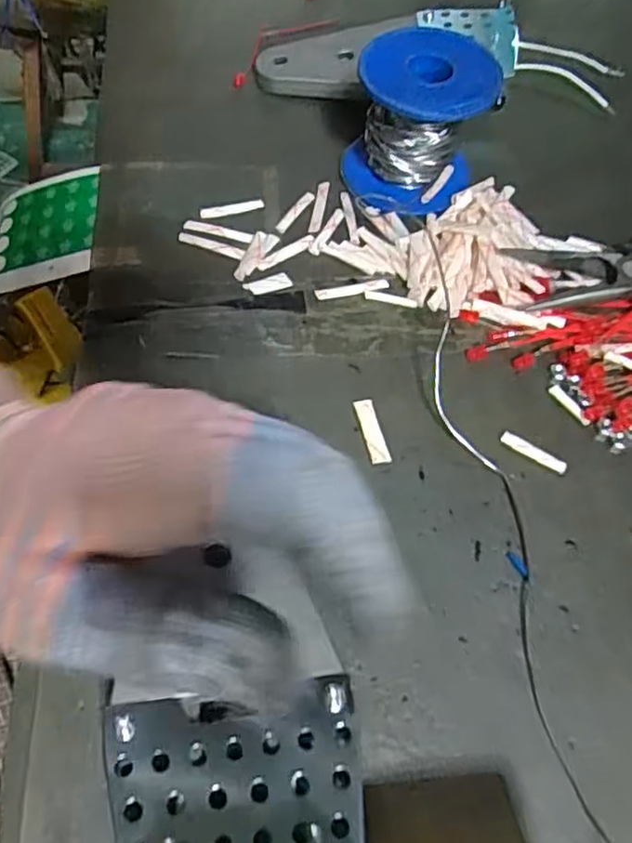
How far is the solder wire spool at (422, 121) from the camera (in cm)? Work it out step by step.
Edges: (422, 27), (422, 217)
Actual size ≈ 9.2 cm
Size in pixels = 217 − 27 = 190 px
Focal length ≈ 680 px
Depth = focal length × actual size / size in pixels = 680 × 9.2 / 190 = 32.9 cm
